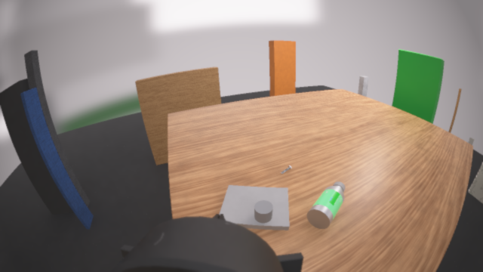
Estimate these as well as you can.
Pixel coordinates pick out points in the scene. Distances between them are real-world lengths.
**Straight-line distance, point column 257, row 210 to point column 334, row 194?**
Around 15.6 cm

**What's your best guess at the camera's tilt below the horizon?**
Around 26 degrees

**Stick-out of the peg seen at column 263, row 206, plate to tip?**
Around 2.8 cm

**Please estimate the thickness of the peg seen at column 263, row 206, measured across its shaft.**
Around 3.5 cm

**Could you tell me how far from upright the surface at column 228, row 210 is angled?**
Around 90 degrees

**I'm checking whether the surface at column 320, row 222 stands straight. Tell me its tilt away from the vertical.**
Around 0 degrees

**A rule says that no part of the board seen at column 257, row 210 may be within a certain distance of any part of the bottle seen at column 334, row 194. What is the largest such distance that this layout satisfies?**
Around 3.5 cm

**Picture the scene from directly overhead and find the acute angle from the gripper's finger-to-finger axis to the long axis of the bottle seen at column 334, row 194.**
Around 44 degrees

